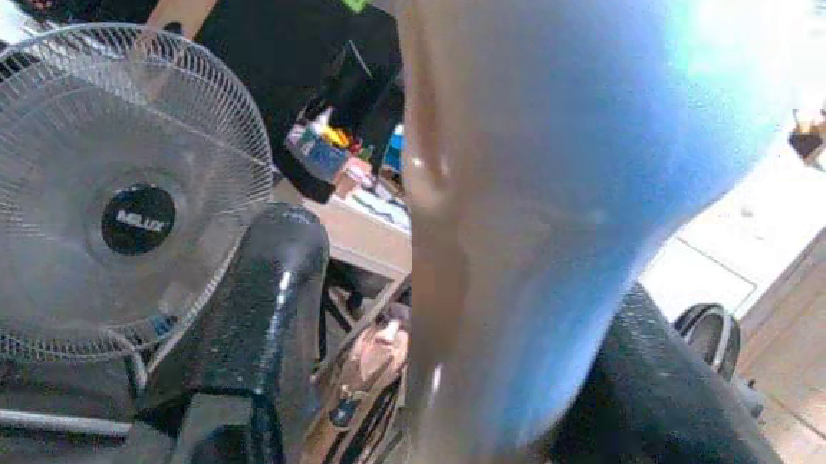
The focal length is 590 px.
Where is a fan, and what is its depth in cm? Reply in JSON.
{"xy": [89, 175], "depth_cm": 73.1}
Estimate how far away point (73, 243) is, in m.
0.734
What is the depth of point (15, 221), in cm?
69.3
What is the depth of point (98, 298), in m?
0.787
